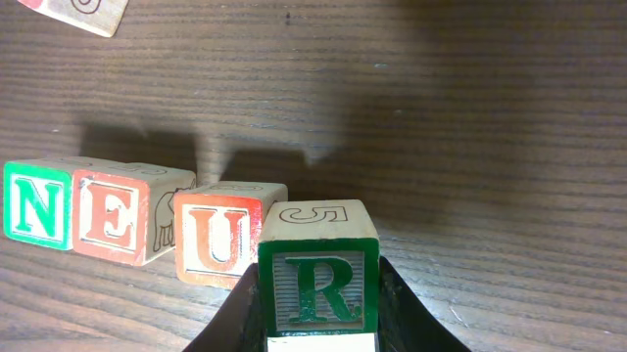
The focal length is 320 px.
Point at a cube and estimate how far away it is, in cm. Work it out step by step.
Pixel: (318, 242)
Endpoints: (259, 270), (377, 266)
Span in the image = √((377 − 259)² + (270 − 266)²) = 118 px
True span ≈ 2.9 cm
Distance = focal length × true span ÷ span in the image = 320 × 2.9 ÷ 118 = 7.9 cm
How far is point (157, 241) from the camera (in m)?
0.111
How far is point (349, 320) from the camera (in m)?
0.079
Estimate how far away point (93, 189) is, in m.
0.107
